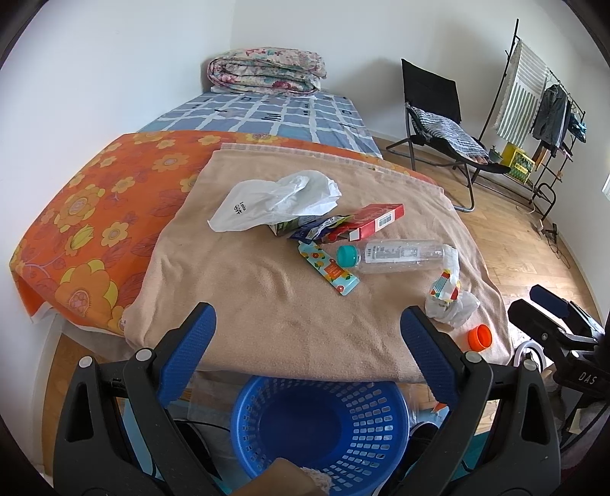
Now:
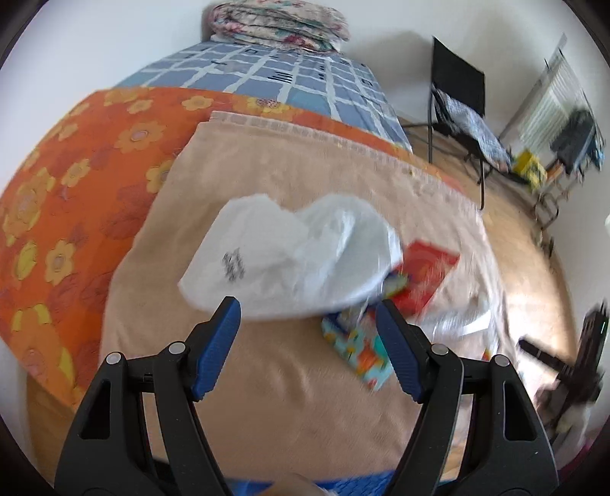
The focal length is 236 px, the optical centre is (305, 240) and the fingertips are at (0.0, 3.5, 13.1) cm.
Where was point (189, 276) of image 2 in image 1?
[214, 219]
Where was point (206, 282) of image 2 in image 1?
[224, 218]
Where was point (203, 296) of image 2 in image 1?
[222, 223]
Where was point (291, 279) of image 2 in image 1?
[270, 205]
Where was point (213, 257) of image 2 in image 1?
[228, 208]
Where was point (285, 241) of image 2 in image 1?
[266, 190]
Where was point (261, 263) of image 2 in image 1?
[254, 202]
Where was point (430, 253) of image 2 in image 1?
[378, 206]
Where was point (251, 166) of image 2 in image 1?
[249, 173]
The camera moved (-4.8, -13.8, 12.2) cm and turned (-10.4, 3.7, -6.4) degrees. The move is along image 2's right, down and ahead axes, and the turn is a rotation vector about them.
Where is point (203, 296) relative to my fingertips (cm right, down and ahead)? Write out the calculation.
In image 1: (222, 223)
Lens distortion: small
With the camera's turn undone = (222, 223) rotated by (10.4, -3.7, 6.4) degrees = (206, 167)
Shift in y = 167 − 296 = -129 px
Pixels from centre = 167 − 240 = -73 px
Depth = (focal length × move down − pixels from centre × move ahead) ÷ shift = (236 × (-13.8) − (-73) × 12.2) ÷ (-129) = (-3256.8 − (-890.6)) ÷ (-129) = -2366.2 ÷ (-129) = 18.3 cm
Right of the camera ≈ -8.8 cm
Down from the camera ≈ 4.8 cm
From the fingertips = (right, down, depth) − fingertips = (-8.8, 4.8, 18.3) − (0.0, 3.5, 13.1) = (-8.8, 1.3, 5.2) cm
Would the fingertips close on that exact spot? no
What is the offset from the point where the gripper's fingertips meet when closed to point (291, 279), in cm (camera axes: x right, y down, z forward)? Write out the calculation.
In image 1: (270, 205)
Lens distortion: small
With the camera's turn undone = (270, 205) rotated by (10.4, -3.7, 6.4) degrees = (259, 154)
Shift in y = 154 − 279 = -125 px
Pixels from centre = 154 − 240 = -86 px
Depth = (focal length × move down − pixels from centre × move ahead) ÷ shift = (236 × (-13.8) − (-86) × 12.2) ÷ (-125) = (-3256.8 − (-1049.2)) ÷ (-125) = -2207.6 ÷ (-125) = 17.7 cm
Right of the camera = (x − centre x) × depth ÷ focal length = (291 − 305) × 17.7 ÷ 236 = -1.0 cm
Down from the camera = (y − centre y) × depth ÷ focal length = (279 − 240) × 17.7 ÷ 236 = 2.9 cm
From the fingertips = (right, down, depth) − fingertips = (-1.0, 2.9, 17.7) − (0.0, 3.5, 13.1) = (-1.0, -0.6, 4.6) cm
Would the fingertips close on that exact spot? no
